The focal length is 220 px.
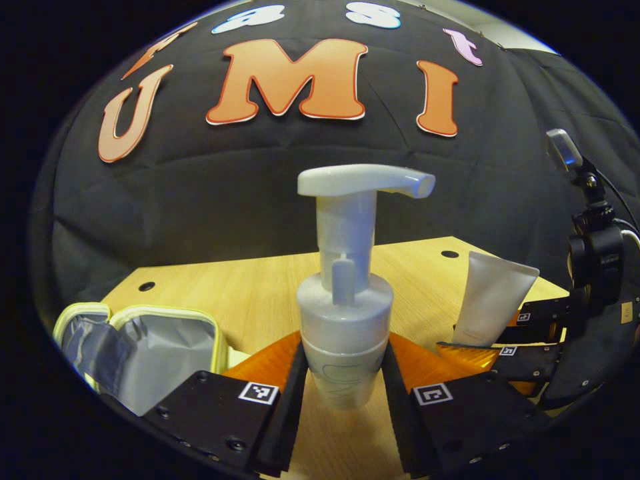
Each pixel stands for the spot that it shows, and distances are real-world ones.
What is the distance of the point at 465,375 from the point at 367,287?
7.3cm

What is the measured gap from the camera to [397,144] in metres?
0.48

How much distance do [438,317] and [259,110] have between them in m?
0.61

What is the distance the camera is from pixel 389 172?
0.07m

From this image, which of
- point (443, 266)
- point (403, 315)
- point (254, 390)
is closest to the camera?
point (254, 390)

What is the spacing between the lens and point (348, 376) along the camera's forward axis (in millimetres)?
95

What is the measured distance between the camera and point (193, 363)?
0.22 metres

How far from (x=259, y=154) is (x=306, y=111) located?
6.19 inches

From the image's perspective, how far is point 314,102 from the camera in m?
0.40

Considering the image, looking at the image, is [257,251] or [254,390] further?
[257,251]

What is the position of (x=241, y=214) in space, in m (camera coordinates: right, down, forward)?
(-0.199, -0.073, 0.507)

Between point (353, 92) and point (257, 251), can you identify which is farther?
point (257, 251)

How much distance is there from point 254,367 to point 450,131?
0.69 metres

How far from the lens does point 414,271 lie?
18.07 inches

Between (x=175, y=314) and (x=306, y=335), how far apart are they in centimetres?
27.1

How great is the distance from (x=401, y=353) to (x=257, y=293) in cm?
38.7

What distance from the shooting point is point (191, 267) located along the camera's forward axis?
0.54 m

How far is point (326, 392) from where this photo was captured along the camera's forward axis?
11.1 cm

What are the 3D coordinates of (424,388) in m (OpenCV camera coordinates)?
(0.039, 0.067, 0.057)

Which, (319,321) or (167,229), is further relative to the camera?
(167,229)

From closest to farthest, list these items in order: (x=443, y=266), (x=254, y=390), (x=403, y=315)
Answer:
(x=254, y=390) < (x=403, y=315) < (x=443, y=266)

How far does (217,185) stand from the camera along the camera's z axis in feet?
1.50

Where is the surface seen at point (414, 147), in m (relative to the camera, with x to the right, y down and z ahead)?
(0.239, -0.278, 0.470)
